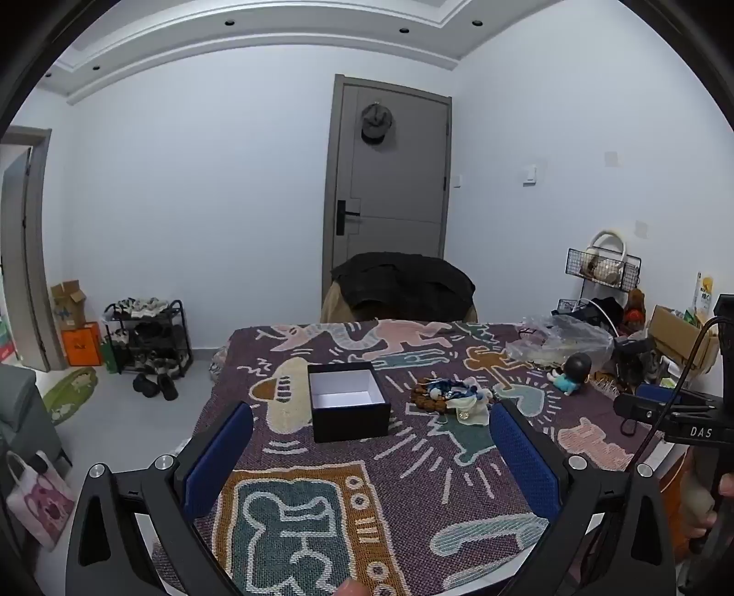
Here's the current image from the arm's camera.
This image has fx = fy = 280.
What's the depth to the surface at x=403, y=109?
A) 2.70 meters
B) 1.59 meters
B)
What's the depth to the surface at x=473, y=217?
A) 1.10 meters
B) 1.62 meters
B)
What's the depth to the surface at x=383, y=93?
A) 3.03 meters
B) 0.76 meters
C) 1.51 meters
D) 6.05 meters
C)
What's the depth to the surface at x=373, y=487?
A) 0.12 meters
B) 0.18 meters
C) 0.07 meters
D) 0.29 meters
D)
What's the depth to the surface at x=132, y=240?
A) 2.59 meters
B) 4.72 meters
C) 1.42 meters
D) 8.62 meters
C)
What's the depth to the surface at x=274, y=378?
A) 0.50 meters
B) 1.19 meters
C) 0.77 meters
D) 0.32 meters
A)
